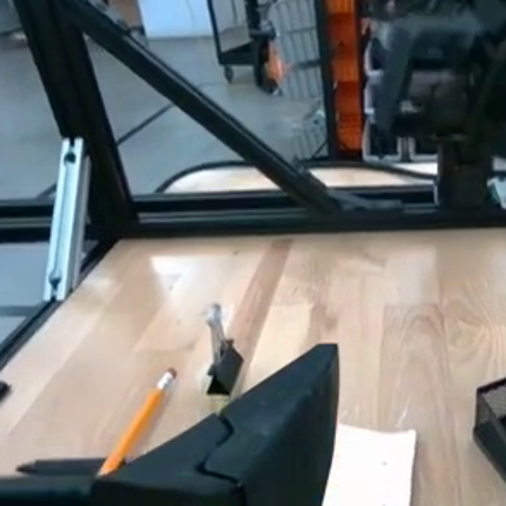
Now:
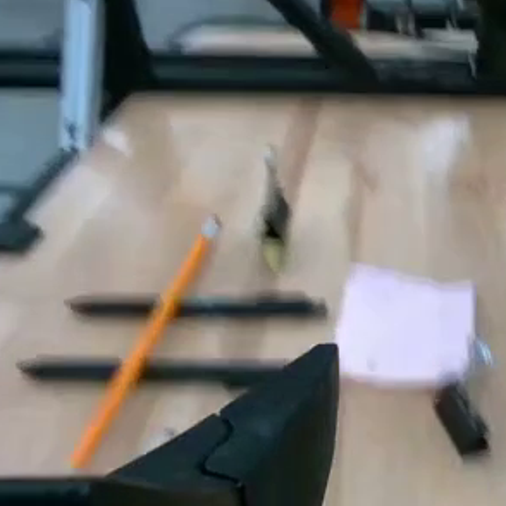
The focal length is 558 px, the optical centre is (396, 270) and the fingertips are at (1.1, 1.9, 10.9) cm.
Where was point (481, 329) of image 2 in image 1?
[419, 480]
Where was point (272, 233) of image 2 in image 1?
[217, 387]
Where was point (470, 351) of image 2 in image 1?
out of view
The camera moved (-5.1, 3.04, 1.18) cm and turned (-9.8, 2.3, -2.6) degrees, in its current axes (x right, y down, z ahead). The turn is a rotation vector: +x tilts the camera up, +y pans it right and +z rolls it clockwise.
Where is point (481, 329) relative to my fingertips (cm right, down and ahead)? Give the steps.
Same point in image 1: (419, 480)
Lens distortion: small
Without the rotation = (419, 480) rotated by (9.8, -2.3, 2.6) degrees = (389, 377)
Disparity in x = 389 - 481 = -92 px
Pixels from centre = 389 - 396 = -7 px
Depth = (focal length * move right - pixels from centre * move ahead) / disparity = (558 * (-5.1) - (-7) * 1.18) / (-92) = (-2845.8 - (-8.26)) / (-92) = -2837.54 / (-92) = 30.8 cm
Right of the camera = (x - centre x) * depth / focal length = (481 - 396) * 30.8 / 558 = 4.7 cm
Down from the camera = (y - centre y) * depth / focal length = (329 - 270) * 30.8 / 558 = 3.3 cm
Offset = (right, down, depth) - fingertips = (4.7, 3.3, 30.8) - (1.1, 1.9, 10.9) = (3.6, 1.4, 19.9) cm
Between the fingers? no
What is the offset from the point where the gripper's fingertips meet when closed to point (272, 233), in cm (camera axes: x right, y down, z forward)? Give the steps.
Same point in image 1: (217, 387)
Lens distortion: small
Without the rotation = (217, 387) rotated by (9.8, -2.3, 2.6) degrees = (193, 282)
Disparity in x = 193 - 272 = -79 px
Pixels from centre = 193 - 396 = -203 px
Depth = (focal length * move right - pixels from centre * move ahead) / disparity = (558 * (-5.1) - (-203) * 1.18) / (-79) = (-2845.8 - (-239.54)) / (-79) = -2606.26 / (-79) = 33.0 cm
Right of the camera = (x - centre x) * depth / focal length = (272 - 396) * 33.0 / 558 = -7.3 cm
Down from the camera = (y - centre y) * depth / focal length = (233 - 270) * 33.0 / 558 = -2.2 cm
Offset = (right, down, depth) - fingertips = (-7.3, -2.2, 33.0) - (1.1, 1.9, 10.9) = (-8.4, -4.1, 22.1) cm
Between the fingers? no
